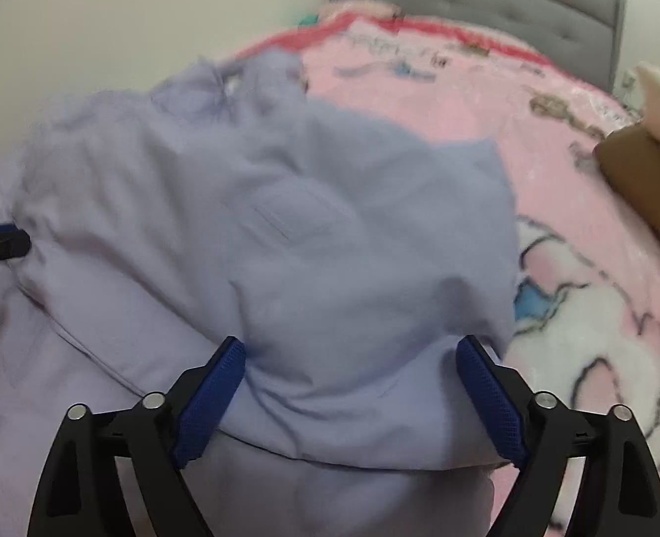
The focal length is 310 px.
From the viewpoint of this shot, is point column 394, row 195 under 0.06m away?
No.
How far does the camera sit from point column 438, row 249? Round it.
I'd estimate 12cm.
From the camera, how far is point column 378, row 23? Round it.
Roughly 90cm from the viewpoint.
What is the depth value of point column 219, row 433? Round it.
Somewhere near 11cm.
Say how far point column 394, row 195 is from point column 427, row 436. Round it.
My estimate is 10cm.
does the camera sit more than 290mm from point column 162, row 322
No.
